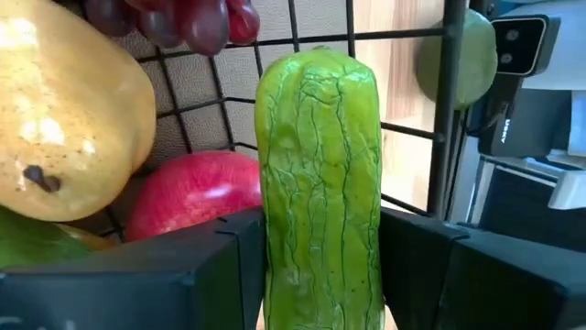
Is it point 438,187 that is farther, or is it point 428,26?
point 428,26

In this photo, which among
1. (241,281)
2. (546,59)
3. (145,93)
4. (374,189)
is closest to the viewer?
(241,281)

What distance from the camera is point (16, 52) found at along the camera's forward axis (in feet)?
0.26

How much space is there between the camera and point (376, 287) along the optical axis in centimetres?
8.7

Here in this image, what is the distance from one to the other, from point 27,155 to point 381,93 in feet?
0.75

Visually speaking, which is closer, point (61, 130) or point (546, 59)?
point (61, 130)

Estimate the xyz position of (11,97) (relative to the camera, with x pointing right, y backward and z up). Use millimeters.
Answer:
(-70, -72, 17)

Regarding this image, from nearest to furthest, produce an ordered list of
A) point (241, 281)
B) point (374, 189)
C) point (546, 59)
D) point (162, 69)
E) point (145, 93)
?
1. point (241, 281)
2. point (374, 189)
3. point (145, 93)
4. point (162, 69)
5. point (546, 59)

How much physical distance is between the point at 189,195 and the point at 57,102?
5.3cm

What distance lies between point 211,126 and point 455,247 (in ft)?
0.49

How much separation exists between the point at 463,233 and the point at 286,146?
0.05 metres

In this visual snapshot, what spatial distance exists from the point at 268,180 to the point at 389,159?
211 mm

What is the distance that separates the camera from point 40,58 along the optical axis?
0.08 meters

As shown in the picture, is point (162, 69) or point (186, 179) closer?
point (186, 179)

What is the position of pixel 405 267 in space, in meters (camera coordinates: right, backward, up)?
(0.029, -0.077, -0.026)

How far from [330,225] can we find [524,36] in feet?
0.86

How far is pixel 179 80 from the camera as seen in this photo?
160mm

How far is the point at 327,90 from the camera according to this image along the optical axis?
80mm

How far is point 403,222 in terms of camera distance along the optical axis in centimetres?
7.8

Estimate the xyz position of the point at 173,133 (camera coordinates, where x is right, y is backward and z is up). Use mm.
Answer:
(-68, -165, 19)

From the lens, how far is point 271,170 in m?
0.09

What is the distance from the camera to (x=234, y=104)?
18.0cm

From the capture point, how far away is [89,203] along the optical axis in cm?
8.5
